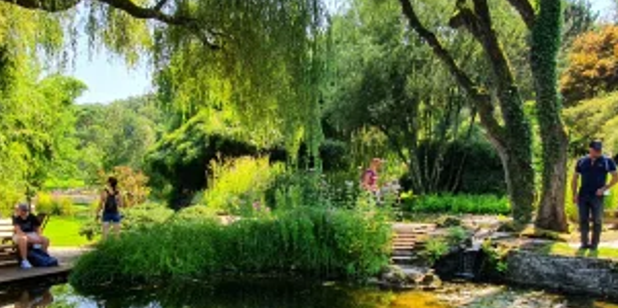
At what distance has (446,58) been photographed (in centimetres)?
1125

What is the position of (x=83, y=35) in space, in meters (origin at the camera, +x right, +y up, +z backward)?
(-3.17, 1.65, -8.71)

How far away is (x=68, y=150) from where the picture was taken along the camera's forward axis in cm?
1730

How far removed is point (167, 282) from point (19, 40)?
488 centimetres

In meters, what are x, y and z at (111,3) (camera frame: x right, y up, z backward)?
(-2.70, 2.06, -8.52)

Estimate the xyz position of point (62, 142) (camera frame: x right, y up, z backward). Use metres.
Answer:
(-6.37, 0.29, -16.05)

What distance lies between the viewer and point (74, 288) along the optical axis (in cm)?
825

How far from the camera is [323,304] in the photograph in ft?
24.7

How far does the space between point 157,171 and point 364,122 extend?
7.18m

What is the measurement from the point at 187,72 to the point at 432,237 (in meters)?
4.48

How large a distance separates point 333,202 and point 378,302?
340 cm

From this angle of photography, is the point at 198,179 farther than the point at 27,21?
Yes

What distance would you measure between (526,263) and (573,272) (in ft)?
2.05

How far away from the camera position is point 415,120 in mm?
18712

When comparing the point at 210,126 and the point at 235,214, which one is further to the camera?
the point at 210,126

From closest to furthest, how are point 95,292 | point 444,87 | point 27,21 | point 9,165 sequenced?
point 95,292, point 27,21, point 9,165, point 444,87

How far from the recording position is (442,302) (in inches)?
297

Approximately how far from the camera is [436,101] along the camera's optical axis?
1830cm

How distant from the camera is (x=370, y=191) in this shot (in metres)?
10.00

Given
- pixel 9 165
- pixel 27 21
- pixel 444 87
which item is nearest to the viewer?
pixel 27 21

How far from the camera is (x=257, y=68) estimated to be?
9.45 m

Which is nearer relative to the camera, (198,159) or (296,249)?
(296,249)

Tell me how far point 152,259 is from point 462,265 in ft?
14.2
